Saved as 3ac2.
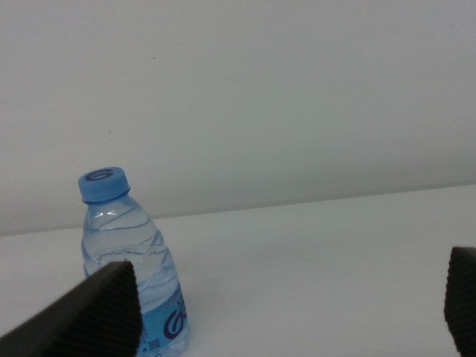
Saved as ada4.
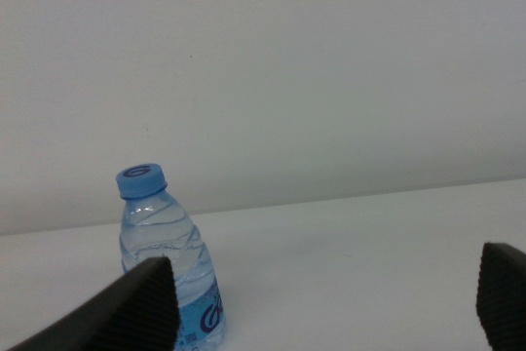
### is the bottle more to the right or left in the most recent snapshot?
left

